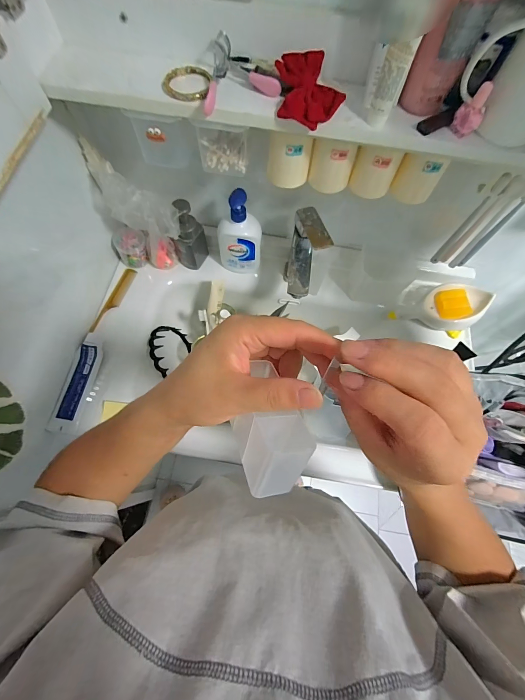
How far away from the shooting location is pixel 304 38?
1.229ft

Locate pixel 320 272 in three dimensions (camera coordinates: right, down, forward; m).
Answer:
(0.132, -0.177, 0.682)

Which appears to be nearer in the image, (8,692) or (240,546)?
(8,692)

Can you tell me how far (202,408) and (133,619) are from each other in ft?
0.447

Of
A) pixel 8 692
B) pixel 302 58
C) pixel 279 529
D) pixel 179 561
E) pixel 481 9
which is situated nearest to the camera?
pixel 8 692

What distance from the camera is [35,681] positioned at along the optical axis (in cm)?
15.2

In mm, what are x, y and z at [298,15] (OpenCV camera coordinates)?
(44, -404, 361)

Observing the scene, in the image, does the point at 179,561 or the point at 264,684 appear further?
the point at 179,561

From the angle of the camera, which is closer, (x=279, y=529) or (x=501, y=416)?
(x=279, y=529)

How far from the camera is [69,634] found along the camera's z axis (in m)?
0.172

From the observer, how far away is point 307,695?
0.532 ft

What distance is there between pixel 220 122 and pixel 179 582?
478 millimetres

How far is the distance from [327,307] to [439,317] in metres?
0.244

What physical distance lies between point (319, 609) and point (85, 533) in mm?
197

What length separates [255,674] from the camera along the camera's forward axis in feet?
0.540

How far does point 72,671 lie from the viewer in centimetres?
15.8

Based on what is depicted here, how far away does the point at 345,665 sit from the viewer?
177mm

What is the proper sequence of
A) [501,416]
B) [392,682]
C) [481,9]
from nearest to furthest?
[392,682] → [481,9] → [501,416]

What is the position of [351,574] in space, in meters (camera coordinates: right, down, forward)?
(0.069, 0.174, 0.232)

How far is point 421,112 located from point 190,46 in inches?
12.12

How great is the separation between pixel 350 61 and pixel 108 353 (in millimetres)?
615

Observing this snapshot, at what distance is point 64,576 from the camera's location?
21.5cm

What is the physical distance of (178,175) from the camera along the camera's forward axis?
0.578 metres
